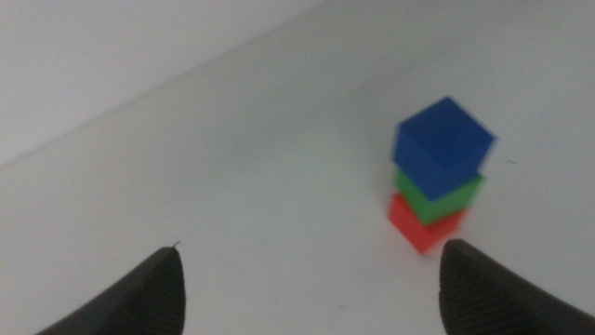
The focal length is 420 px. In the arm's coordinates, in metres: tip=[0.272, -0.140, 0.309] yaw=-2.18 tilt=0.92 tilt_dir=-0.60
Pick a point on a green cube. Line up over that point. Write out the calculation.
Green cube: pixel (442, 200)
Going straight down, the gripper lands: below the image
Offset right in the image ≈ 0.112 m
Offset up in the image ≈ 0.123 m
Image right, in the arm's axes = (cos(yaw), sin(yaw)) = (cos(-2.18), sin(-2.18)) = (-0.572, -0.820)
Image up, in the arm's axes = (-sin(yaw), cos(yaw)) = (0.820, -0.572)
Move = offset right · image right + offset up · image up = 0.112 · (-0.572, -0.820) + 0.123 · (0.820, -0.572) = (0.037, -0.162) m
Goal = tip + move = (0.272, -0.140) + (0.037, -0.162) = (0.309, -0.302) m
Length of the move = √(0.037² + (-0.162)²) = 0.166 m
Lined up before the move (within 0.02 m)? 0.166 ≥ 0.02, so no
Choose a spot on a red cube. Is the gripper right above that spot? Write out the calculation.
Red cube: pixel (419, 224)
Going straight down, the gripper lands: below the image
Offset right in the image ≈ 0.103 m
Offset up in the image ≈ 0.122 m
Image right, in the arm's axes = (cos(yaw), sin(yaw)) = (cos(-2.18), sin(-2.18)) = (-0.572, -0.820)
Image up, in the arm's axes = (-sin(yaw), cos(yaw)) = (0.820, -0.572)
Move = offset right · image right + offset up · image up = 0.103 · (-0.572, -0.820) + 0.122 · (0.820, -0.572) = (0.041, -0.154) m
Goal = tip + move = (0.272, -0.140) + (0.041, -0.154) = (0.313, -0.294) m
Length of the move = √(0.041² + (-0.154)²) = 0.159 m
Lined up (within 0.02 m)? 0.159 ≥ 0.02, so no
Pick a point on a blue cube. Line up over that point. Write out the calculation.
Blue cube: pixel (442, 148)
Going straight down, the gripper lands: below the image
Offset right in the image ≈ 0.102 m
Offset up in the image ≈ 0.140 m
Image right, in the arm's axes = (cos(yaw), sin(yaw)) = (cos(-2.18), sin(-2.18)) = (-0.572, -0.820)
Image up, in the arm's axes = (-sin(yaw), cos(yaw)) = (0.820, -0.572)
Move = offset right · image right + offset up · image up = 0.102 · (-0.572, -0.820) + 0.140 · (0.820, -0.572) = (0.056, -0.164) m
Goal = tip + move = (0.272, -0.140) + (0.056, -0.164) = (0.328, -0.304) m
Length of the move = √(0.056² + (-0.164)²) = 0.173 m
Lined up before the move (within 0.02 m)? 0.173 ≥ 0.02, so no
